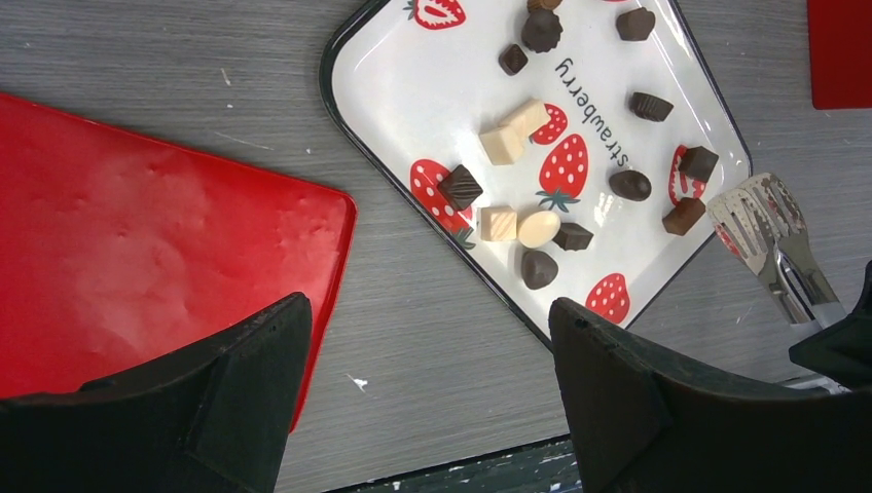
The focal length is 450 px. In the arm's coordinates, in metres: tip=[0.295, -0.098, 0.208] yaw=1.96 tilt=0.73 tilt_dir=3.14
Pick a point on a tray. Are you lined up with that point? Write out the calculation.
Tray: pixel (411, 92)
Going straight down, the gripper lands at: (347, 222)
Gap right in the image ≈ 0.048 m
Gap up in the image ≈ 0.092 m
Image right, in the arm's axes = (cos(yaw), sin(yaw)) = (cos(1.96), sin(1.96)) = (-0.379, 0.925)
Image up, in the arm's axes = (-sin(yaw), cos(yaw)) = (-0.925, -0.379)
Move = gap right · image right + gap up · image up = 0.048 · (-0.379, 0.925) + 0.092 · (-0.925, -0.379) = (-0.103, 0.010) m
Goal = tip + move = (0.295, -0.098) + (-0.103, 0.010) = (0.192, -0.088) m
Distance to move = √((-0.103)² + 0.010²) = 0.103 m
Lined up (within 0.02 m)? 0.103 ≥ 0.02, so no
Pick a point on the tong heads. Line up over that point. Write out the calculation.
Tong heads: pixel (766, 221)
Going straight down, the gripper lands at: (347, 222)
Gap right in the image ≈ 0.328 m
Gap up in the image ≈ -0.003 m
Image right, in the arm's axes = (cos(yaw), sin(yaw)) = (cos(1.96), sin(1.96)) = (-0.379, 0.925)
Image up, in the arm's axes = (-sin(yaw), cos(yaw)) = (-0.925, -0.379)
Move = gap right · image right + gap up · image up = 0.328 · (-0.379, 0.925) + (-0.003) · (-0.925, -0.379) = (-0.122, 0.305) m
Goal = tip + move = (0.295, -0.098) + (-0.122, 0.305) = (0.173, 0.207) m
Distance to move = √((-0.122)² + 0.305²) = 0.328 m
Already lined up (within 0.02 m)? 0.328 ≥ 0.02, so no
